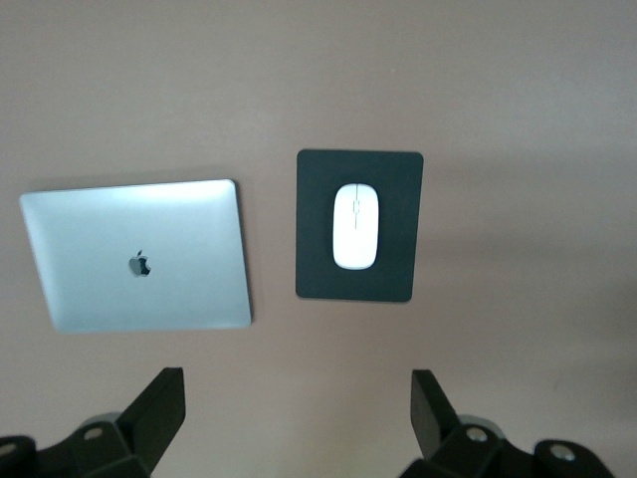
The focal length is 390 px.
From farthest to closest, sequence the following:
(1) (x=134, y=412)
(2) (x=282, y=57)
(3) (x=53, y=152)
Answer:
1. (3) (x=53, y=152)
2. (2) (x=282, y=57)
3. (1) (x=134, y=412)

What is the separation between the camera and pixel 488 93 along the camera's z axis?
0.474 m

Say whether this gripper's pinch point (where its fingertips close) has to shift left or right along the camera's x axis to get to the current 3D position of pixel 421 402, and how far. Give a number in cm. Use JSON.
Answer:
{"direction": "right", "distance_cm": 4.6}

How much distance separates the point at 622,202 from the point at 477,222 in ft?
0.614

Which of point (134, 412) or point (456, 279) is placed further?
point (456, 279)

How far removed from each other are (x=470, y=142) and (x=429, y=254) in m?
0.154

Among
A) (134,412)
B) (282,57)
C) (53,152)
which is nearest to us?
(134,412)

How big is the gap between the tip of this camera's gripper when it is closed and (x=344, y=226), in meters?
0.350

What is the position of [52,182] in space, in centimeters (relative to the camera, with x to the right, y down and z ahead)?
(-37.4, -8.4, 53.0)

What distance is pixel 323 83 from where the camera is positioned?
0.481m

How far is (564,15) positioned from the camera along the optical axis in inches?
17.68

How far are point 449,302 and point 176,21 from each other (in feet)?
1.678

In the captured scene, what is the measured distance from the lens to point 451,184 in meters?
0.504

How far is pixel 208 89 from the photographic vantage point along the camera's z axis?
489mm

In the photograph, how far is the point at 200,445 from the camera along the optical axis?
63.0 cm

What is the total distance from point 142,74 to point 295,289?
13.60 inches

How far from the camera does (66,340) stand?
1.939ft

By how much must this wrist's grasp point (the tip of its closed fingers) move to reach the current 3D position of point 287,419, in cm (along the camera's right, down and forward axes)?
(-4.4, 21.7, 44.4)

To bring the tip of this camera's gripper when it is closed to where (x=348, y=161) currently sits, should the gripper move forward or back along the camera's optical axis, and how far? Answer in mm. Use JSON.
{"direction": "forward", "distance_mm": 339}

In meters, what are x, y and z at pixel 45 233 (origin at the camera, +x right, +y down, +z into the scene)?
(-0.393, -0.014, 0.543)

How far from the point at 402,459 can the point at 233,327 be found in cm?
34.8

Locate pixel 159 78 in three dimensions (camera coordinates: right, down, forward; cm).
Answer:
(-20.7, -21.1, 48.9)

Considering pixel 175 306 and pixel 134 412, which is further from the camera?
pixel 175 306

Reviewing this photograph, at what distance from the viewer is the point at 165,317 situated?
1.858 feet

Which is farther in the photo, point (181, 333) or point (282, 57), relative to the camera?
point (181, 333)

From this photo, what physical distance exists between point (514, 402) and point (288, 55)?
58.9 centimetres

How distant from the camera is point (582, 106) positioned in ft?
1.550
